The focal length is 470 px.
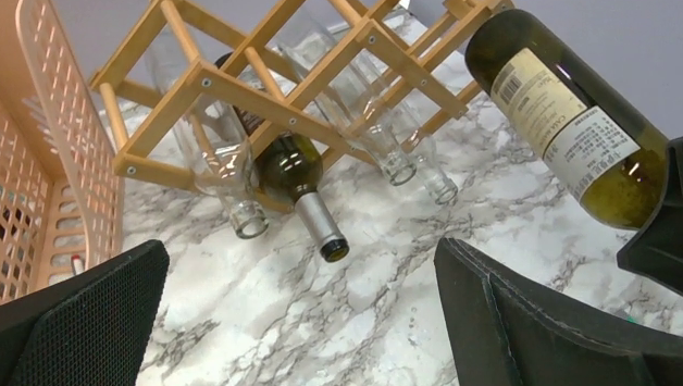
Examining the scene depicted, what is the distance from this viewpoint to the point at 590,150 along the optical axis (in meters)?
0.343

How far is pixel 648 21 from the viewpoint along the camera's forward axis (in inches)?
23.34

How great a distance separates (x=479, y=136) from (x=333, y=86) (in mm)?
297

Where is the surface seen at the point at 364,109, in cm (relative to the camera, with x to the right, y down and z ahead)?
(2.3, -8.3, 47.1)

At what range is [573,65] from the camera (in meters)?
0.376

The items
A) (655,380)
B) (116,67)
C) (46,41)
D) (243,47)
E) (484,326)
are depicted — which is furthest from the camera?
(243,47)

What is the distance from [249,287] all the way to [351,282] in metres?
0.113

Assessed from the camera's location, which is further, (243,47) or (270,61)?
(270,61)

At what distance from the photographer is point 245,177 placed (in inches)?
15.98

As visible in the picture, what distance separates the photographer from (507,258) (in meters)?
0.568

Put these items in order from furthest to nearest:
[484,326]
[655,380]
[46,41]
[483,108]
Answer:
1. [483,108]
2. [46,41]
3. [484,326]
4. [655,380]

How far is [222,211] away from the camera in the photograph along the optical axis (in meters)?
0.563

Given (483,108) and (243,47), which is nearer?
(243,47)

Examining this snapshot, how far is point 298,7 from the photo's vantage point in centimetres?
48.7

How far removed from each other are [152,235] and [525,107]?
1.354 feet

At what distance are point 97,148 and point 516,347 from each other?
1.599 ft

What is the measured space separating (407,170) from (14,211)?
0.386 m

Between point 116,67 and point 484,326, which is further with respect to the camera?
point 116,67

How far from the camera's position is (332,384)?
0.460 m

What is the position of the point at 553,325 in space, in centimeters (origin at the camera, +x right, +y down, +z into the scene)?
(3.6, 2.3, 8.2)

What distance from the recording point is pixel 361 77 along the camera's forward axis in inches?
18.67

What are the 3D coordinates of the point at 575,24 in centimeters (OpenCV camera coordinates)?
(32.8, -23.7, 66.8)

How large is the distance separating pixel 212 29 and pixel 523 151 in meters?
0.451
